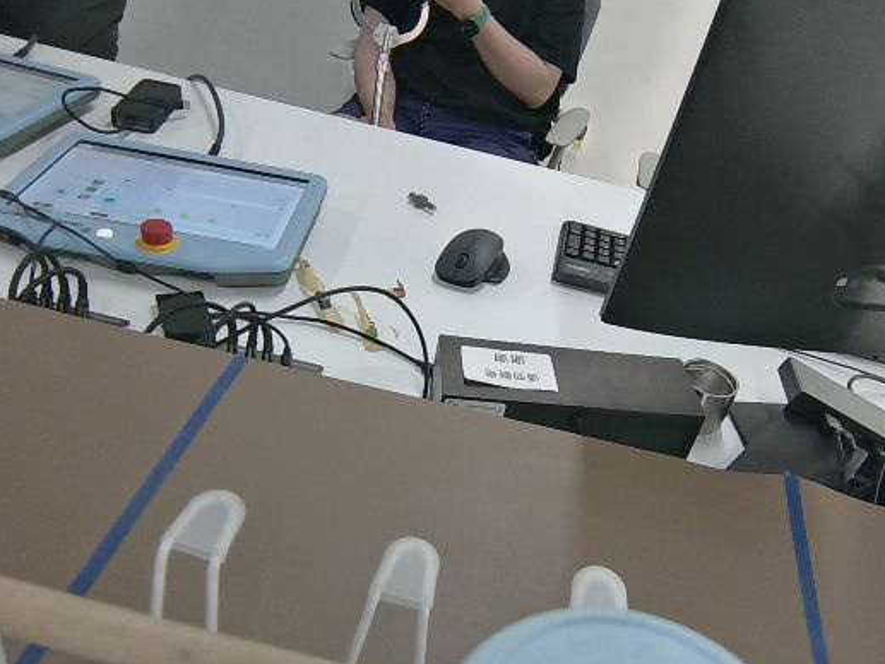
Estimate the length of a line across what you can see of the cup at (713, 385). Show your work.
Real span ≈ 5.9 cm
Opposite edges: (708, 362), (722, 421)
Span in the image = √((722 − 708)² + (421 − 362)²) = 61 px
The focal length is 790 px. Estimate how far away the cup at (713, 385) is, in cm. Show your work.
Distance from the camera = focal length × real span / span in the image = 790 × 5.9 / 61 = 76.4 cm
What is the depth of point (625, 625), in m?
0.130
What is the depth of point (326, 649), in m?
0.396
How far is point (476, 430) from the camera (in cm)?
54.5
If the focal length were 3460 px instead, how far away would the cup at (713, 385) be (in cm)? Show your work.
Distance from the camera = focal length × real span / span in the image = 3460 × 5.9 / 61 = 334.7 cm
